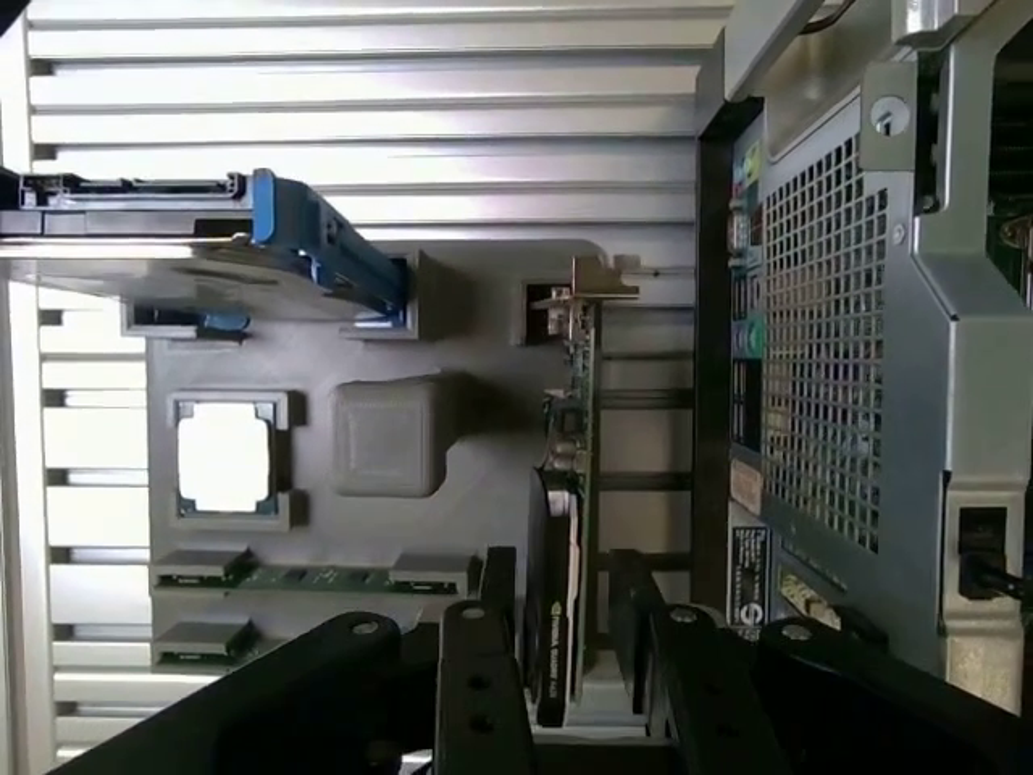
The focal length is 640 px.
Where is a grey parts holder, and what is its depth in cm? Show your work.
Pixel: (231, 435)
Opposite edges: (235, 391), (235, 530)
Apparent size = 530 − 391 = 139 px
Actual size ≈ 6.6 cm
Distance from the camera = focal length × actual size / apparent size = 640 × 6.6 / 139 = 30.4 cm
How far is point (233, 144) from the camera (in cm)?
30.8
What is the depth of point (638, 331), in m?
0.304
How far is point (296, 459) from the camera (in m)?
0.306
